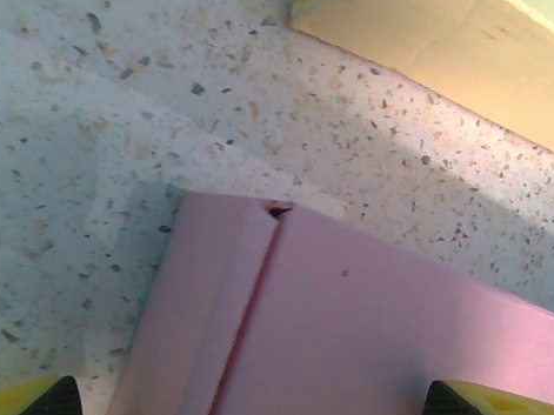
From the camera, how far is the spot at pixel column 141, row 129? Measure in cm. 10.2cm
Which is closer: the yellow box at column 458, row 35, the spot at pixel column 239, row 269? the spot at pixel column 239, row 269
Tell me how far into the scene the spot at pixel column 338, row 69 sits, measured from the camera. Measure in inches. 4.9in
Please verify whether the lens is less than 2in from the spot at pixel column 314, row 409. nope
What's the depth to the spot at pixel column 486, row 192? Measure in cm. 15.8cm
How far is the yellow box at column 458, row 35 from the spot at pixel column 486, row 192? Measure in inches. 2.6in
